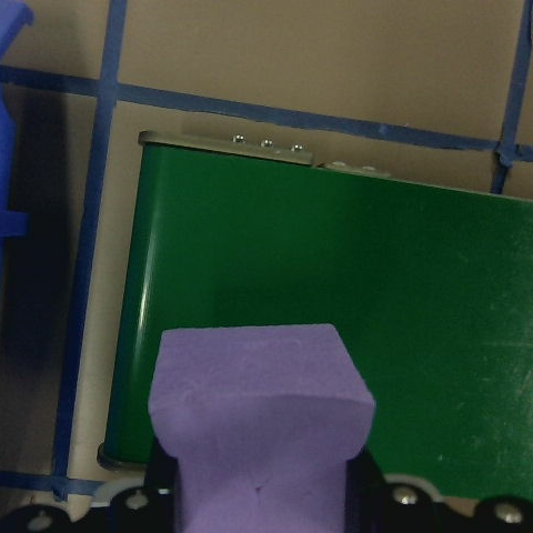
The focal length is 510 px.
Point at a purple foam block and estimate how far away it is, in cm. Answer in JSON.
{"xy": [261, 411], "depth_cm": 13.7}
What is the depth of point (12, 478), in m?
0.312
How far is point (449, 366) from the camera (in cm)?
24.9
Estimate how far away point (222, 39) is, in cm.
30.0
